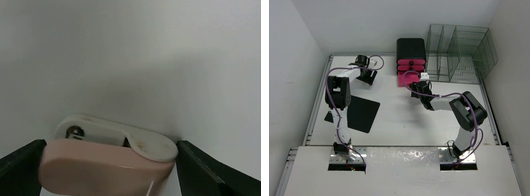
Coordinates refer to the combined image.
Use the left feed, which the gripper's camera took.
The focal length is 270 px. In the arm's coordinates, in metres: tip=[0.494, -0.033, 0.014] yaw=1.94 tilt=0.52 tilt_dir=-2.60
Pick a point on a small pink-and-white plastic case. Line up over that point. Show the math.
Small pink-and-white plastic case: at (99, 178)
Where the gripper would land: (110, 146)
Error right in the picture ≈ -0.001 m
Error up in the picture ≈ -0.001 m
Picture right, in the arm's axes = (cos(yaw), sin(yaw)) = (cos(1.94), sin(1.94)) = (-0.361, 0.933)
Picture up, in the arm's axes = (-sin(yaw), cos(yaw)) = (-0.933, -0.361)
Move = error right × picture right + error up × picture up = -0.001 × (-0.361, 0.933) + (-0.001) × (-0.933, -0.361) = (0.001, -0.001) m
New position = tip + move = (0.494, -0.033) + (0.001, -0.001) = (0.495, -0.034) m
Distance to move = √(0.001² + (-0.001)²) = 0.001 m
Lined up before moving (within 0.02 m)? 0.001 < 0.02, so yes
